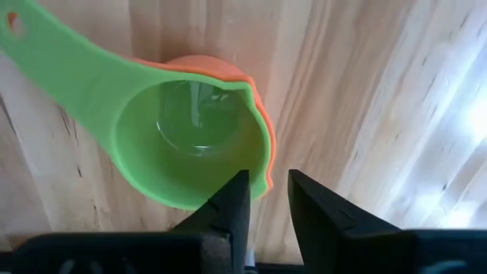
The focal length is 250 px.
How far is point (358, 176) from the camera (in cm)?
21.3
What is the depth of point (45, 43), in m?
0.104
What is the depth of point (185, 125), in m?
0.167
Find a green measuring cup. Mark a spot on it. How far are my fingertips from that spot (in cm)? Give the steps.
Where the fingertips would meet: at (271, 179), depth ≈ 10.9 cm
Green measuring cup: at (183, 130), depth ≈ 16.8 cm
Forward = object depth − fingertip depth = 16.8 − 10.9 = 5.9 cm
Right of the fingertips ≈ -5.5 cm
Down from the fingertips ≈ -2.3 cm
Straight-line distance = √(forward² + right² + down²) = √(5.9² + (-5.5)² + (-2.3)²) = 8.4 cm
